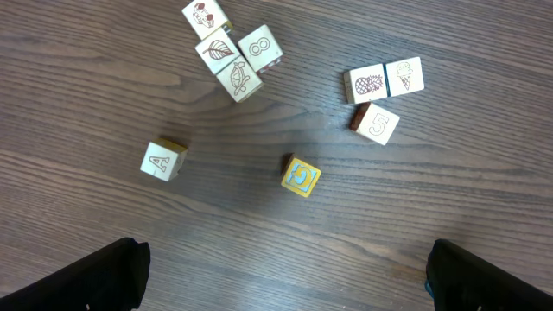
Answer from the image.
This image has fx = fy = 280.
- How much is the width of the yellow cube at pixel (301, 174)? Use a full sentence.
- From the image, the width of the yellow cube at pixel (301, 174) is estimated at 3.0 cm.
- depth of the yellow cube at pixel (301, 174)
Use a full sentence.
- Seen from the camera, the yellow cube at pixel (301, 174) lies at a depth of 26.5 cm.
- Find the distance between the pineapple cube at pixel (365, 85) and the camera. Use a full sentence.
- By my estimate, the pineapple cube at pixel (365, 85) is 24.9 cm from the camera.
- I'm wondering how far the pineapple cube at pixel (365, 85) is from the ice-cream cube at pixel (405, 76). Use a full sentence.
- As the crow flies, the ice-cream cube at pixel (405, 76) to the pineapple cube at pixel (365, 85) is 3.6 cm.
